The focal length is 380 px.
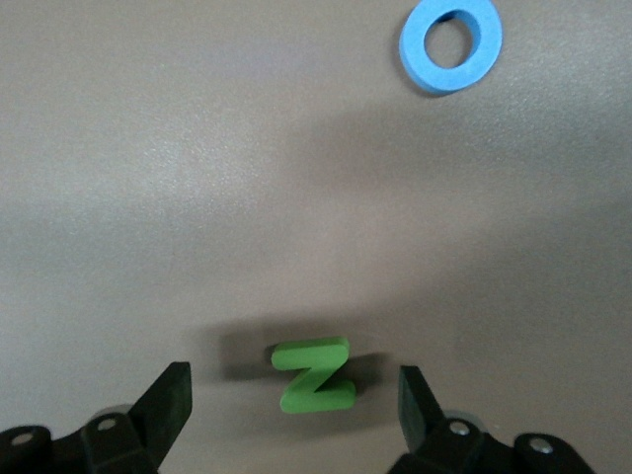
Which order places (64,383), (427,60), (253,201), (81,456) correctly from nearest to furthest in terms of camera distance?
(81,456) → (427,60) → (253,201) → (64,383)

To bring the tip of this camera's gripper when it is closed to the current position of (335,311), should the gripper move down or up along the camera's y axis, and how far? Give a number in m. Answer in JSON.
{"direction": "up", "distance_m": 0.033}

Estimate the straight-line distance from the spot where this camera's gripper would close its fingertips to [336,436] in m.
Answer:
0.032

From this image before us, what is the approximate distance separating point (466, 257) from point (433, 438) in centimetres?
7.2

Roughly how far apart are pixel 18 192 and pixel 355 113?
0.464 ft

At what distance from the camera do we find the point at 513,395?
0.526 ft

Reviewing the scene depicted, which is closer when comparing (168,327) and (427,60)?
(427,60)

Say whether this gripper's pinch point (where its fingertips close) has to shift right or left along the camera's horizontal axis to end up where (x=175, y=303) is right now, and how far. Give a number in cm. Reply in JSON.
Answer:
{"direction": "left", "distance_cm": 5.1}

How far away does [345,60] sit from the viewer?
0.137 meters

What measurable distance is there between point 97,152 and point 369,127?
0.353 ft

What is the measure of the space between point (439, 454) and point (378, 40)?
5.15 inches

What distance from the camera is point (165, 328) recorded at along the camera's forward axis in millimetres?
165

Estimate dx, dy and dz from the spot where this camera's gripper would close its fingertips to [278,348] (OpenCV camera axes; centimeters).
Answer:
(-0.6, -1.8, -0.6)

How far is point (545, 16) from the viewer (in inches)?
5.12

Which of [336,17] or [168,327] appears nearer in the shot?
[336,17]

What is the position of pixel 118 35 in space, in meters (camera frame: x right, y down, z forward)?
(-0.075, -0.077, 0.141)

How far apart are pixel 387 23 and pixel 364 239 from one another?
0.078 metres

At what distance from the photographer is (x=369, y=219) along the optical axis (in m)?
0.149

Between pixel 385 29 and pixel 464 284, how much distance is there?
100mm

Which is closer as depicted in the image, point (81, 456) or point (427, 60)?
point (81, 456)

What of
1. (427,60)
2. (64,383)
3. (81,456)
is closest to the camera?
(81,456)

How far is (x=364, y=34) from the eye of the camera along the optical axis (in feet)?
0.443

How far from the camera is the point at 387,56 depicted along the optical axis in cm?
13.6

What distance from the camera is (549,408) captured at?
0.526 ft

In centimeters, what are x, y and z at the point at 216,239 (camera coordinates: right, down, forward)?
(-4.1, -0.1, 15.5)

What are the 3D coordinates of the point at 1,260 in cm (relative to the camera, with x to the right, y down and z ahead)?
(-13.7, 0.8, 16.4)

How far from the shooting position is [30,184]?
15.6 centimetres
